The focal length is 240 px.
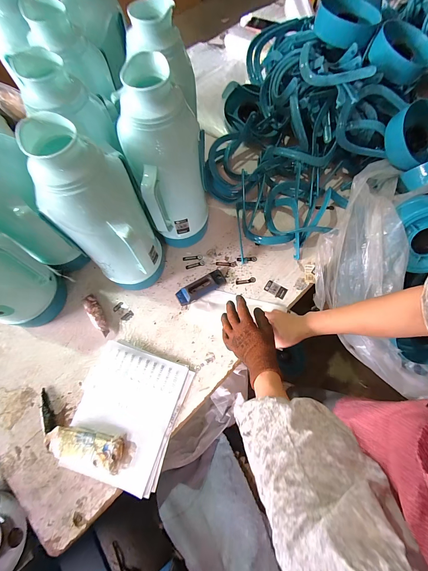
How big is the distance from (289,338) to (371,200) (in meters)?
0.396

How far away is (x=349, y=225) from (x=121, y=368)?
0.673 m

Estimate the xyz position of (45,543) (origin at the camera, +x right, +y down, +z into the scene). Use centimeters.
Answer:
(-31.7, 48.6, 45.2)

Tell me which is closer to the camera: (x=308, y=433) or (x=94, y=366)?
(x=308, y=433)

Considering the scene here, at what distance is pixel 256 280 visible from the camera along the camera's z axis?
0.655m

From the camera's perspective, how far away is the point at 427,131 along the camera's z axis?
0.651 m

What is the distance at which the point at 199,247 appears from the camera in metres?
0.698

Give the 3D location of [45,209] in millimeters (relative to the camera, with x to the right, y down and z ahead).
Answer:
(-259, -117, 370)

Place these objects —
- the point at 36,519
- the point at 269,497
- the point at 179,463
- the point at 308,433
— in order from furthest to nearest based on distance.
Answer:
the point at 179,463 → the point at 36,519 → the point at 308,433 → the point at 269,497

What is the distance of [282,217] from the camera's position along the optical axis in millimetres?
722

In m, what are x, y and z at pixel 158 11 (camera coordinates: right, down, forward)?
(-0.103, -0.508, 0.451)

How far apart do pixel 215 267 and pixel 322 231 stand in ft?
0.983

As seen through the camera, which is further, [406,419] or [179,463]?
[179,463]

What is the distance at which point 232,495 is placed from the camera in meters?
0.611

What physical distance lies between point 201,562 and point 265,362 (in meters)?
0.560

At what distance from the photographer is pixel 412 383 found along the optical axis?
56.7cm

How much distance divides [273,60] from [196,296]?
825 millimetres

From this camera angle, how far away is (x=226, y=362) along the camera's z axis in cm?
57.6

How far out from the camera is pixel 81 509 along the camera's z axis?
472 mm

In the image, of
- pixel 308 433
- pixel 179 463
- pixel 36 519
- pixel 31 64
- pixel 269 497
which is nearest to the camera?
pixel 269 497

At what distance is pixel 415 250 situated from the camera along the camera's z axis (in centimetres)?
55.9

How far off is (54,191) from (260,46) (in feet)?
2.863
